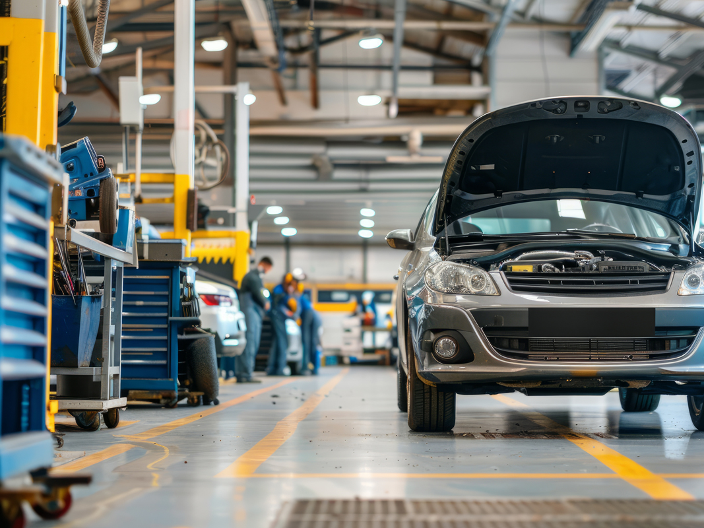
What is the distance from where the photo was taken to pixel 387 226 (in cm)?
2866

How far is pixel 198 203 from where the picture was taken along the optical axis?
1350cm

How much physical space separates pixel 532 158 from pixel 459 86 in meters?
14.3

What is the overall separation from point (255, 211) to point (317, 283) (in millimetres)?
11355

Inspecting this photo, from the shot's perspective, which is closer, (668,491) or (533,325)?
(668,491)

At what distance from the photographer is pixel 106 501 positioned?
8.42 feet

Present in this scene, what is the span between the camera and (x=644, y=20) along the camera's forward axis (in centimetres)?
1731

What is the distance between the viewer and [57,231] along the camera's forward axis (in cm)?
378

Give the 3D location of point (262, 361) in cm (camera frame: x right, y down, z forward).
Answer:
(-180, 197, 1575)

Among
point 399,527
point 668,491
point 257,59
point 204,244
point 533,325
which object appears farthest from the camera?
point 257,59

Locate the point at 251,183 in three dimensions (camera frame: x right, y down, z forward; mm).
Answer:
(-2774, -2240, 21596)

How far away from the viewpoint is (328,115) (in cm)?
2011

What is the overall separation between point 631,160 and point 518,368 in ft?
5.82

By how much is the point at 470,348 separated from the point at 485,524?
181cm

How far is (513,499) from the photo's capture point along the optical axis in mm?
2576

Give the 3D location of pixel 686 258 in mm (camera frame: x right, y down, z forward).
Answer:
(1871, -31, 4272)

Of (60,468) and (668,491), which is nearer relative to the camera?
(668,491)

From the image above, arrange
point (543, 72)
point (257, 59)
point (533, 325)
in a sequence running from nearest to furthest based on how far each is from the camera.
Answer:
point (533, 325) → point (543, 72) → point (257, 59)

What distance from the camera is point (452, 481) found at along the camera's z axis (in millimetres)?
2928

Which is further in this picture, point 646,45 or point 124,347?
point 646,45

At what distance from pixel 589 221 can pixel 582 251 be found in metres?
0.80

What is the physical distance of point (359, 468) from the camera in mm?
3268

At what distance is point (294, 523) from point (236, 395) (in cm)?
632
